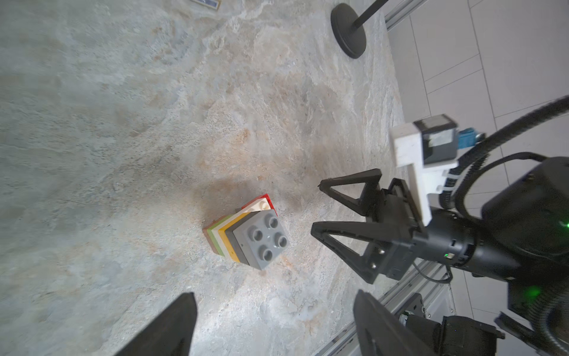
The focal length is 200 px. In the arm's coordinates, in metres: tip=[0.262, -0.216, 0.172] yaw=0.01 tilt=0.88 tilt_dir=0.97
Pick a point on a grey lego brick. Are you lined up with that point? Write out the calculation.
Grey lego brick: pixel (261, 236)
Where the gripper would land if lowered straight down: (195, 261)
Offset right in the image ≈ 0.015 m
Offset up in the image ≈ 0.027 m
Image right, in the arm's axes = (cos(yaw), sin(yaw)) = (cos(0.01), sin(0.01)) = (1.000, 0.010)
Image up, in the arm's axes = (-sin(yaw), cos(yaw)) = (-0.010, 1.000)
Move = offset right · image right + offset up · image up = 0.015 · (1.000, 0.010) + 0.027 · (-0.010, 1.000) = (0.015, 0.027) m
Goal = tip + move = (0.262, -0.216) + (0.015, 0.027) = (0.277, -0.189) m
Distance to move = √(0.015² + 0.027²) = 0.031 m
Lined up (within 0.02 m)? 0.031 ≥ 0.02, so no
